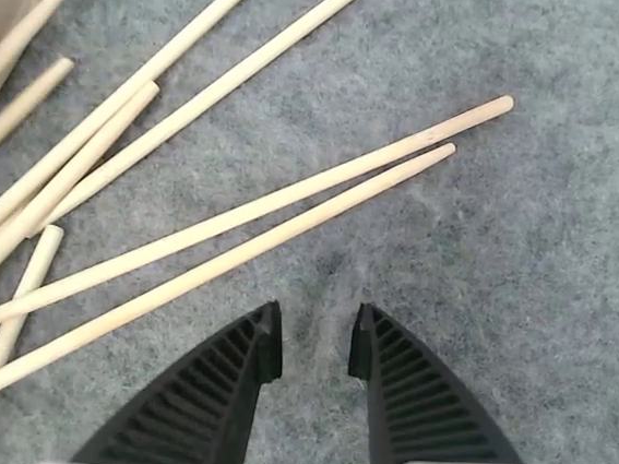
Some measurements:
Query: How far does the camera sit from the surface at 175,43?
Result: 6.8 inches
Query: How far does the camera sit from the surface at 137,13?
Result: 6.9 inches
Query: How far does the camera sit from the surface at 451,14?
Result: 7.3 inches
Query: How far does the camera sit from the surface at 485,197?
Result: 6.8 inches
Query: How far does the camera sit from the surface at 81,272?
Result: 6.2 inches
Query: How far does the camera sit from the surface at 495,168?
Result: 6.9 inches
